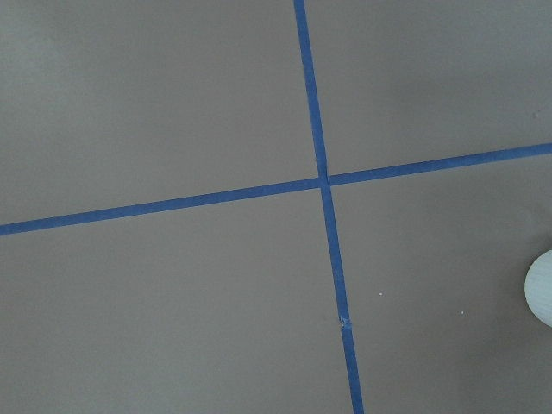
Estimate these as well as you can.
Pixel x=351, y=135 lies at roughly 15 in from the camera.
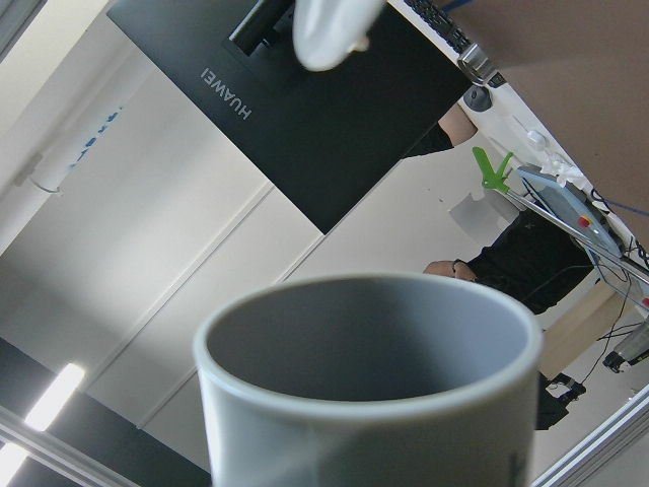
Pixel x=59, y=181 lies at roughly 85 in from the camera.
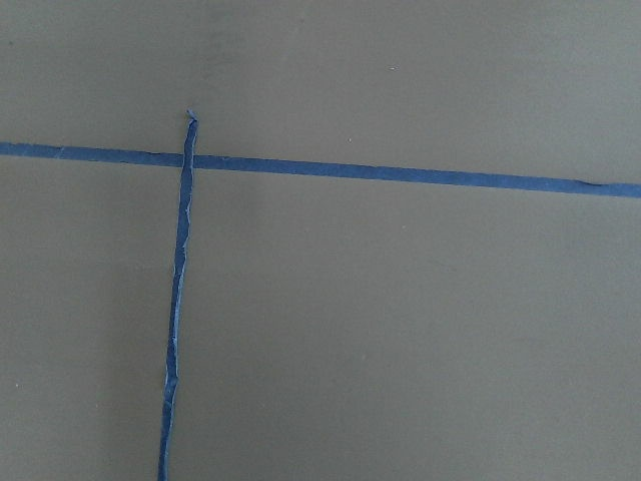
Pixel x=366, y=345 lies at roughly 14 in from the camera.
